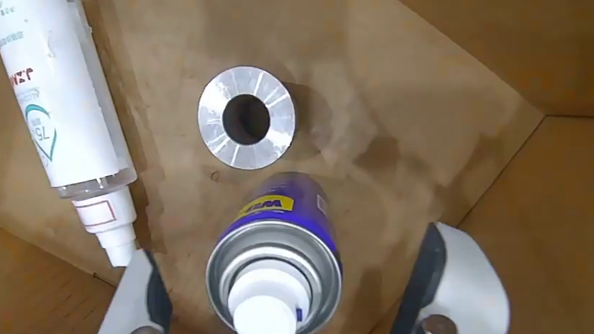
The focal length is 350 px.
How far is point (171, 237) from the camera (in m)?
0.210
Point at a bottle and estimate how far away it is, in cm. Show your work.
Pixel: (34, 12)
Opposite edges: (29, 130), (112, 102)
Span in pixels = sqrt((112 - 29)^2 + (130 - 102)^2) = 88 px
True span ≈ 3.8 cm
Depth = focal length * true span / span in pixels = 350 * 3.8 / 88 = 15.1 cm
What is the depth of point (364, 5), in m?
0.167
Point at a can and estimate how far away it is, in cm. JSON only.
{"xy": [274, 271], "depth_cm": 10.2}
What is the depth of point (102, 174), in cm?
16.5
